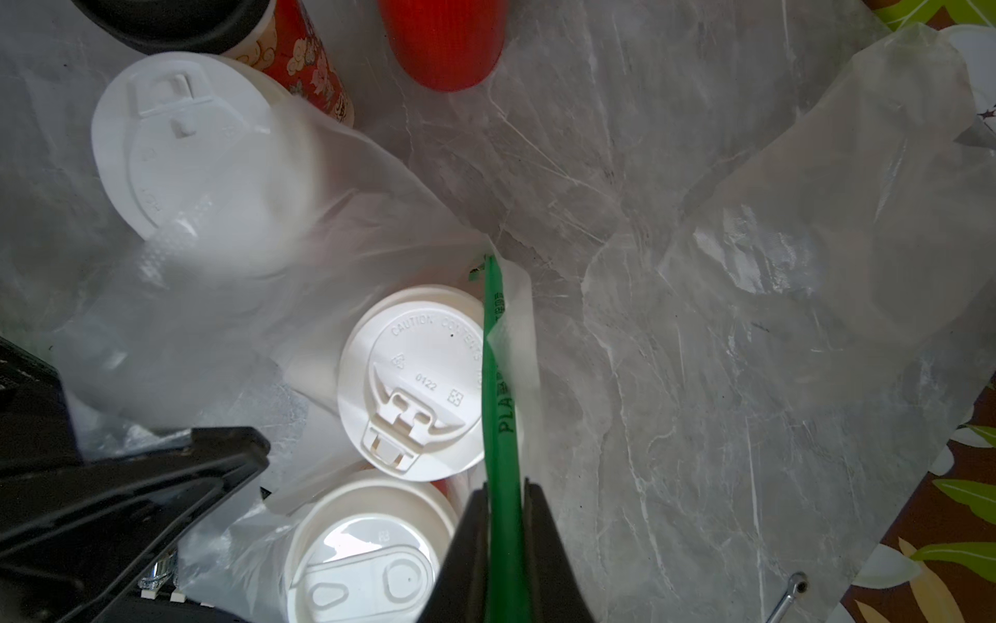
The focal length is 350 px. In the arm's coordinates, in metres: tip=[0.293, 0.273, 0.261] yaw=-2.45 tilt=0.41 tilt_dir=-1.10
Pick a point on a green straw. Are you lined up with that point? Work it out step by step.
Green straw: pixel (506, 574)
Where the gripper would land: (497, 510)
Offset right in the image ≈ -0.001 m
Offset up in the image ≈ 0.002 m
Image right, in the arm's axes = (cos(yaw), sin(yaw)) = (cos(-2.45), sin(-2.45)) = (-0.770, -0.638)
Image up, in the arm's axes = (-sin(yaw), cos(yaw)) = (0.638, -0.770)
Move = offset right · image right + offset up · image up = -0.001 · (-0.770, -0.638) + 0.002 · (0.638, -0.770) = (0.002, -0.001) m
Target = tip + move = (0.293, 0.273) + (0.002, -0.001) = (0.295, 0.272) m
Length of the move = √(0.002² + (-0.001)²) = 0.002 m
Lined up (within 0.02 m)? 0.002 < 0.02, so yes
